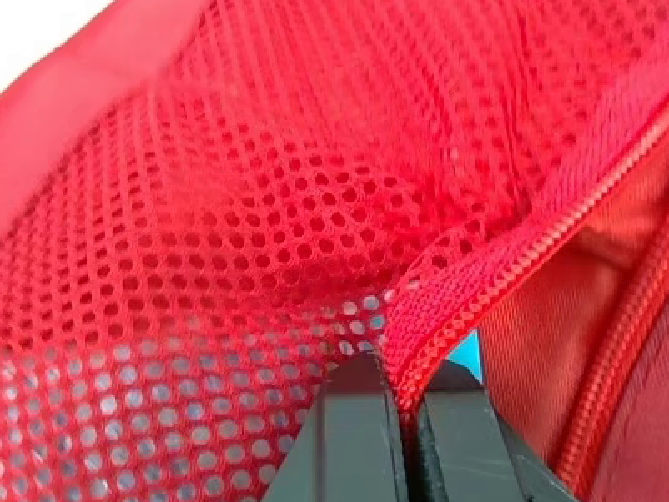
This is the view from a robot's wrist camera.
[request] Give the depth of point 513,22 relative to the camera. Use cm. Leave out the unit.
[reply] 12.0
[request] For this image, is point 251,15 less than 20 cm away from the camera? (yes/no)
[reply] Yes
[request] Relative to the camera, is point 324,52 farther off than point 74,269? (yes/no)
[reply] Yes
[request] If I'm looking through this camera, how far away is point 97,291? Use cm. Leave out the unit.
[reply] 10.6
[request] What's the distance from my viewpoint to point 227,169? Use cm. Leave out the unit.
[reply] 11.6
